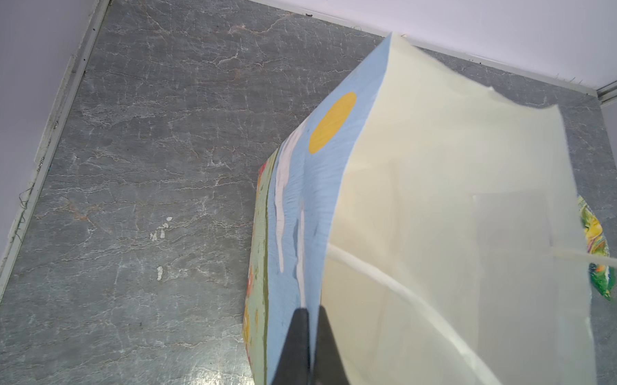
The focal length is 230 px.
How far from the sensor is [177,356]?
295mm

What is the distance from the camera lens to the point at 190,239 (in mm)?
326

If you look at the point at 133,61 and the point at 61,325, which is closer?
the point at 61,325

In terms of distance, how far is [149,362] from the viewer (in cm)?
28.7

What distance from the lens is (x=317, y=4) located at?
18.51 inches

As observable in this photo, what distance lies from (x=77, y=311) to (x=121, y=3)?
452 millimetres

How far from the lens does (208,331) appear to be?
0.31 metres

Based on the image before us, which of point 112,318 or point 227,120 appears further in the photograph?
point 227,120

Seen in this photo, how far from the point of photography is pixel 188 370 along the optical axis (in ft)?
0.96

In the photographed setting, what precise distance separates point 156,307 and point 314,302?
31.3 cm

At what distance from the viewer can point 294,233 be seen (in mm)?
112

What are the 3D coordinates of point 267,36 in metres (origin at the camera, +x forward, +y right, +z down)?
(0.428, -0.078, -0.273)

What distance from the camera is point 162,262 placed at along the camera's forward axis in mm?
312

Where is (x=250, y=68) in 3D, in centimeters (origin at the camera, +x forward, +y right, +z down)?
(40.6, -10.4, -20.6)

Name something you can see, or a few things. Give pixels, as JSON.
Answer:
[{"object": "white cord handle", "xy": [381, 279]}]

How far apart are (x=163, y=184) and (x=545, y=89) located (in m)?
0.84

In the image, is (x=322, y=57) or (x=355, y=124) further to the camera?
(x=322, y=57)

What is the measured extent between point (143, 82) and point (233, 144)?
169mm
